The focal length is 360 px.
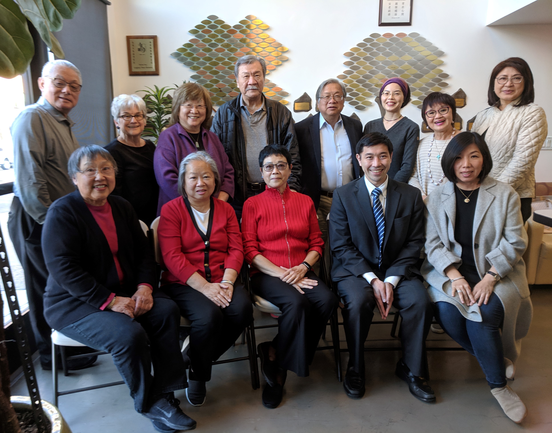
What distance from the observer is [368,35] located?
4035 millimetres

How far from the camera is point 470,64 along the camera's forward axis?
13.4ft

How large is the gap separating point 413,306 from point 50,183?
2.20 m

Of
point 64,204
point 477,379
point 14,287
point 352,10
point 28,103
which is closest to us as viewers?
point 14,287

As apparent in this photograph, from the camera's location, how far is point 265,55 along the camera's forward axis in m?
4.07

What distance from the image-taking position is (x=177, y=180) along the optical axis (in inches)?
91.4

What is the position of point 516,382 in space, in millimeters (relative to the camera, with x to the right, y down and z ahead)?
(1452, 1004, 2156)

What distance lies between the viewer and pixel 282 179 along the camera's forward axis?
7.63ft

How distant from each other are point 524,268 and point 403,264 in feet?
2.26

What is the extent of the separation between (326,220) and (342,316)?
919 millimetres

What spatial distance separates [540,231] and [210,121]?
3073 mm

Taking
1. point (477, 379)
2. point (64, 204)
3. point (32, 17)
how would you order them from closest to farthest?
point (32, 17) < point (64, 204) < point (477, 379)

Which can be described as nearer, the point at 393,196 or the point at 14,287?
the point at 14,287

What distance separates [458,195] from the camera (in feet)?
7.11

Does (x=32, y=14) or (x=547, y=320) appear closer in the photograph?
(x=32, y=14)

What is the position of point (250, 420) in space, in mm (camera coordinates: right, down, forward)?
(-134, 1069, 1865)

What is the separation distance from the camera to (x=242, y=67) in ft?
8.45

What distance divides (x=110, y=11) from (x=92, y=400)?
12.7ft

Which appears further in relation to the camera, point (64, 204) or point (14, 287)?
point (64, 204)

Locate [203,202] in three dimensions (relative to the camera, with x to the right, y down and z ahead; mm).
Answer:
(-442, -84, 2188)

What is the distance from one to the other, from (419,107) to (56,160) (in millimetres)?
3769

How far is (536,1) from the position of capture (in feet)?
10.8

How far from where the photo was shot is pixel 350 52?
4062 mm
